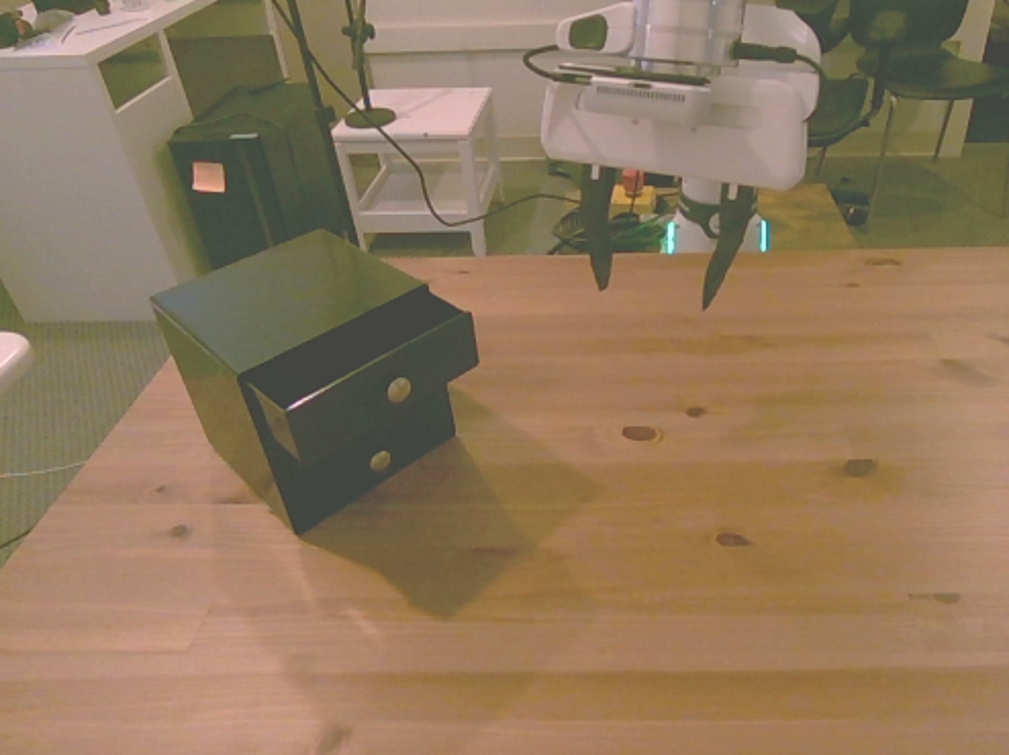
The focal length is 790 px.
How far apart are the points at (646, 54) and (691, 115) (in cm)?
5.6
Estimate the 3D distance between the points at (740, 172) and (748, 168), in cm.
0.7
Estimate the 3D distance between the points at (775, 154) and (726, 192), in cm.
4.7
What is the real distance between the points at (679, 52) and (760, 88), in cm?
6.2
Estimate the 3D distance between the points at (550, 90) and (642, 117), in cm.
7.5
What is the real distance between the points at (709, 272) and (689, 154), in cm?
9.1
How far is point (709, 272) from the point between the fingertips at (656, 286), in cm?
5.1
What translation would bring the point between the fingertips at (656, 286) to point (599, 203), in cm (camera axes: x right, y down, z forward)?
-4.6, -6.6, -1.3
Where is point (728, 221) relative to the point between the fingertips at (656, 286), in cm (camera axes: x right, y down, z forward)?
5.0, -4.7, -5.0
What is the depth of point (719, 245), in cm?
59.5
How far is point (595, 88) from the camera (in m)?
0.59
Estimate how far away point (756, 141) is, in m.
0.56
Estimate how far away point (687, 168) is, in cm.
58.1
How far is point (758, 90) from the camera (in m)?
0.55
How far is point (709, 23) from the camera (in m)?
0.53
